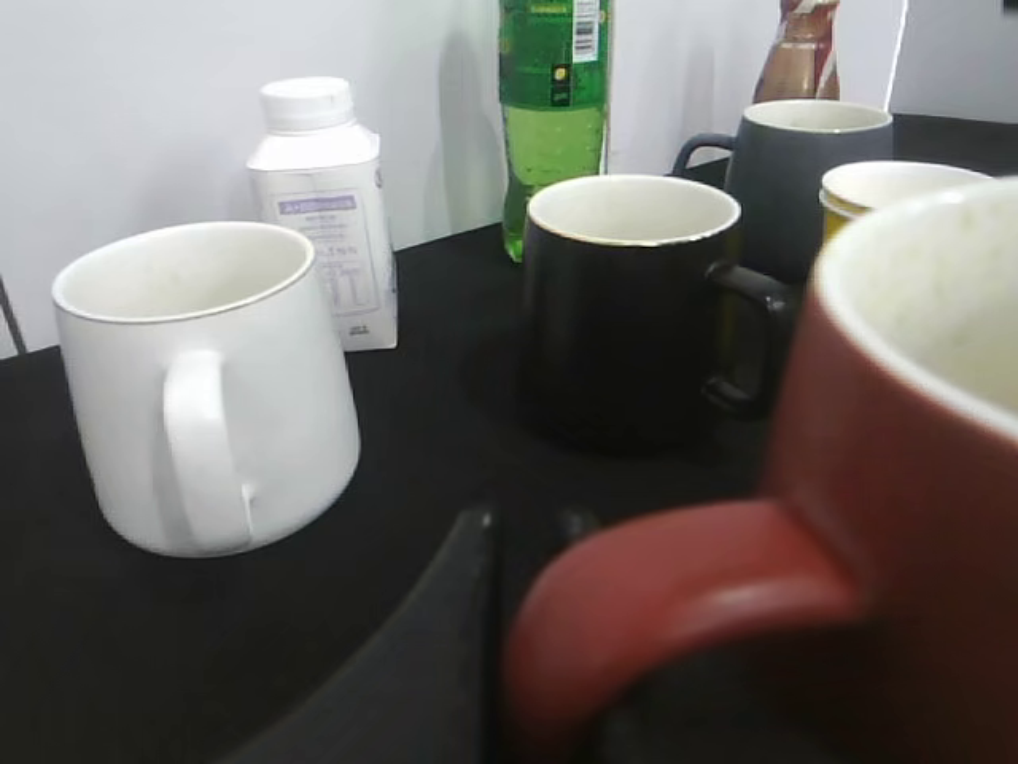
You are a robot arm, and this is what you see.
In the real world, how long is the handle near (213, 497) in mm? Don't use digits.
Answer: fifty-six millimetres
In three-dimensional space, how far apart are the handle near (213, 497) and the black mug near (630, 271) in mm? Don't use digits.
Answer: one hundred fifty-one millimetres
